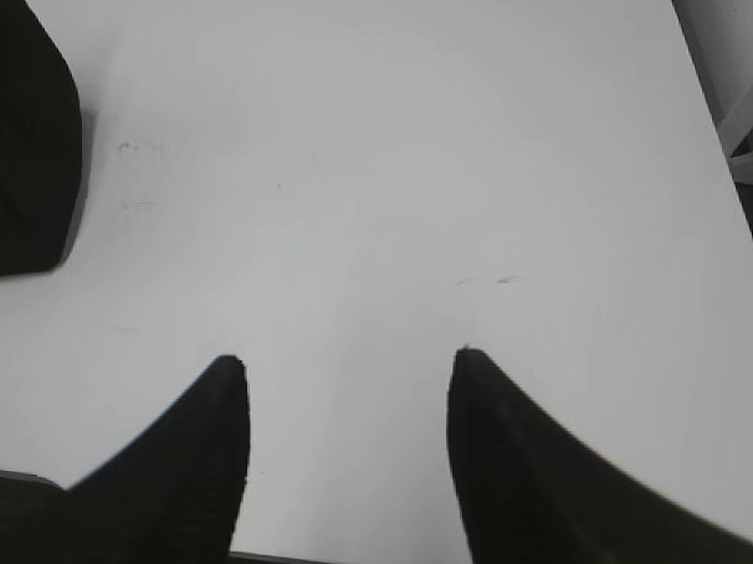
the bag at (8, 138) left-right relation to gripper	left
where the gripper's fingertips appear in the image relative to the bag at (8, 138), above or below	below
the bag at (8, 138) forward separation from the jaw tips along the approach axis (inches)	8.8
